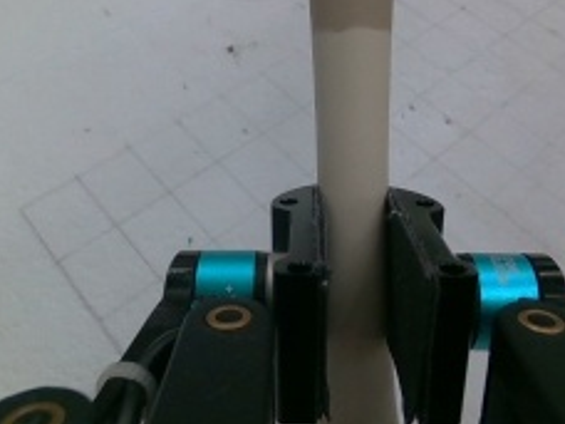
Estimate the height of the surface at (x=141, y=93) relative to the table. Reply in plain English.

It's 0.0 centimeters up.

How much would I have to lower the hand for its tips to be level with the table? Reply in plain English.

The drop is 4.6 centimeters.

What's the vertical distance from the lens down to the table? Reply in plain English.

It's 14.3 centimeters up.

